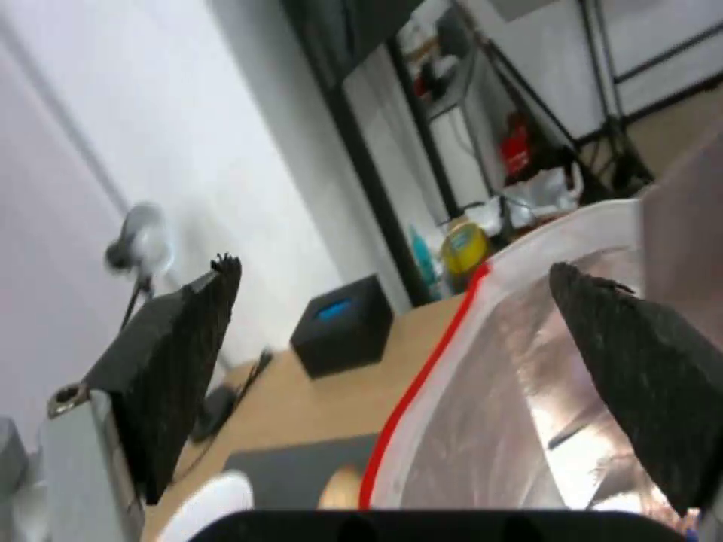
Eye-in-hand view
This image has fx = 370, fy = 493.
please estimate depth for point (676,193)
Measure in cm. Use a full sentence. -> The estimated depth of point (676,193) from the camera is 22.3 centimetres.
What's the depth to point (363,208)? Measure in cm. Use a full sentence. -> Measured from the camera, point (363,208) is 100.6 centimetres away.
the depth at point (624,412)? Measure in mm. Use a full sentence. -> Point (624,412) has a depth from the camera of 89 millimetres.
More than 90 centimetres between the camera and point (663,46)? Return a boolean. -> True
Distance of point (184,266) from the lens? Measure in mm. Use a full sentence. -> The estimated depth of point (184,266) from the camera is 1026 millimetres.
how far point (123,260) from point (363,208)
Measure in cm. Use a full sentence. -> The 3D distance between point (123,260) and point (363,208) comes to 57.6 centimetres.
